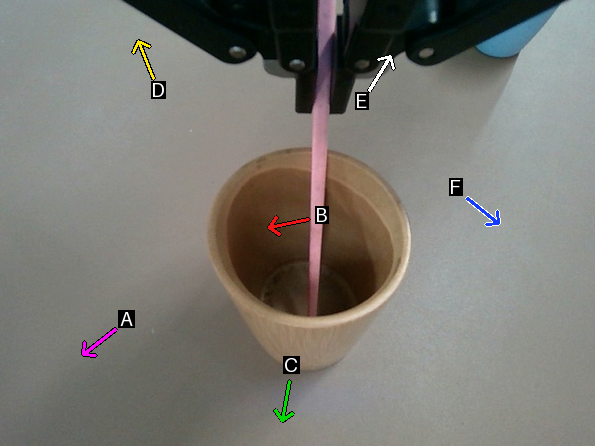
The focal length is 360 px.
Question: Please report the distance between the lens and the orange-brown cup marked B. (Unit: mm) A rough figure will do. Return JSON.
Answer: {"value_mm": 203}

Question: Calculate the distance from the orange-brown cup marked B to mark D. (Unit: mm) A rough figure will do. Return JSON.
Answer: {"value_mm": 339}

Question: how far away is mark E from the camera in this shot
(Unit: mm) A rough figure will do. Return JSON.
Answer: {"value_mm": 120}

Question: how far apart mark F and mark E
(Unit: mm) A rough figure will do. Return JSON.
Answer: {"value_mm": 220}

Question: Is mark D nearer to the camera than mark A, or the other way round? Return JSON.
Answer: {"value": "mark A"}

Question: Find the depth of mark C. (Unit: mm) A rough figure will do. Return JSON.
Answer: {"value_mm": 224}

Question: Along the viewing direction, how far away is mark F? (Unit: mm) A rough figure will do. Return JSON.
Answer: {"value_mm": 287}

